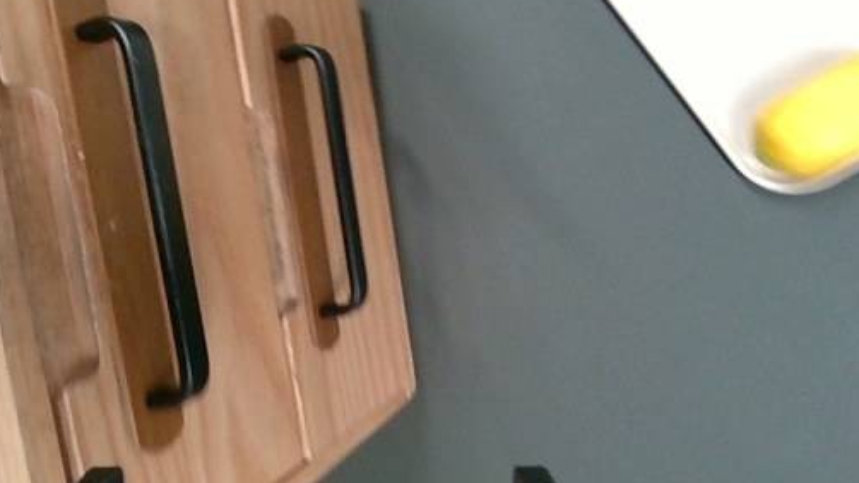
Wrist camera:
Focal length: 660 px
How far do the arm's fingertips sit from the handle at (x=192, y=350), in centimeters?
Approx. 14.2 centimeters.
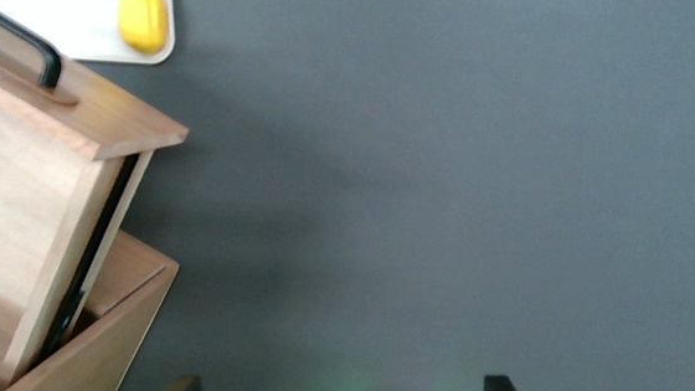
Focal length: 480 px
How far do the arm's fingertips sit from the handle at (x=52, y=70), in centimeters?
Approx. 35.2 centimeters.
